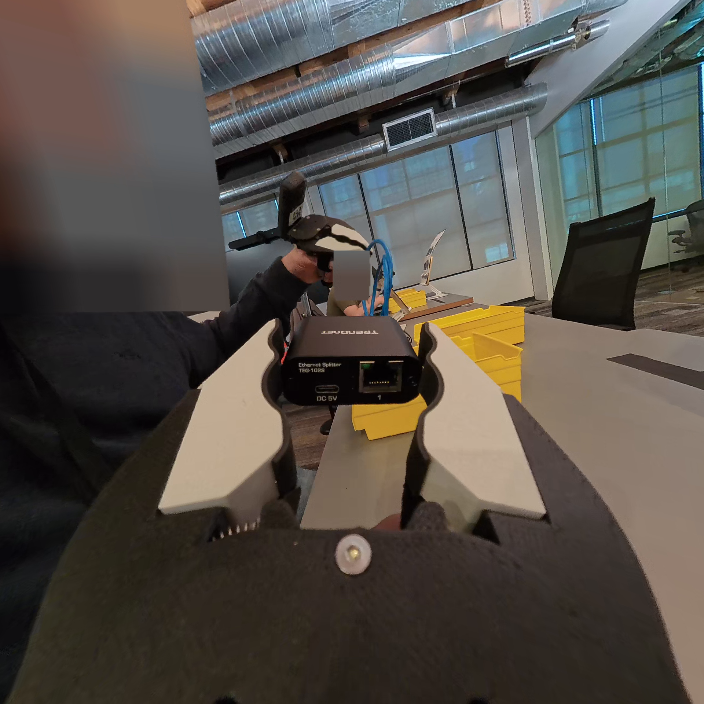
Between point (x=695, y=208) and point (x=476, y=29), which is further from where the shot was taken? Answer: point (x=695, y=208)
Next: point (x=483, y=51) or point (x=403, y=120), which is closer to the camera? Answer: point (x=483, y=51)
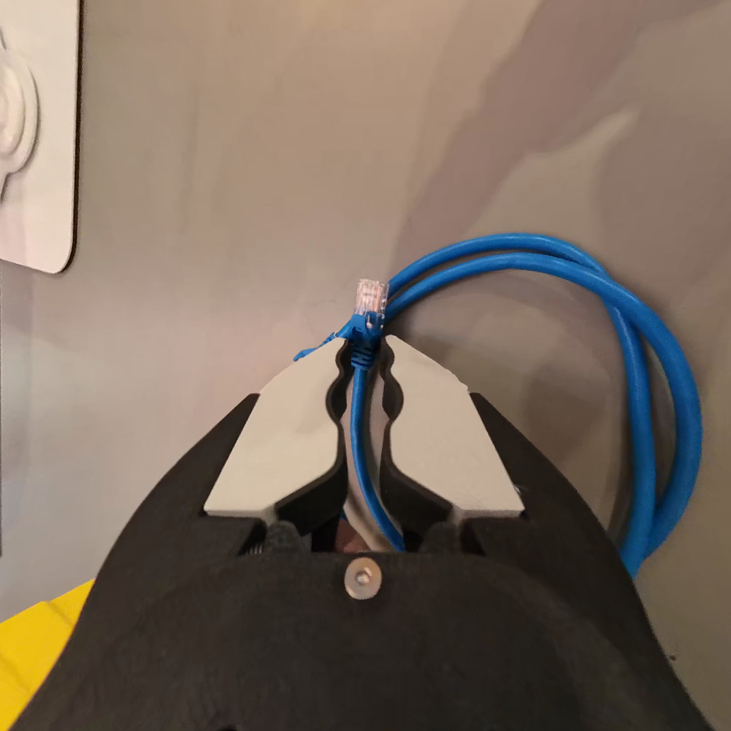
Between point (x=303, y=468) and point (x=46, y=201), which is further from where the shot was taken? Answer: point (x=46, y=201)
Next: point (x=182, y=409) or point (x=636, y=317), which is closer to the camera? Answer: point (x=636, y=317)
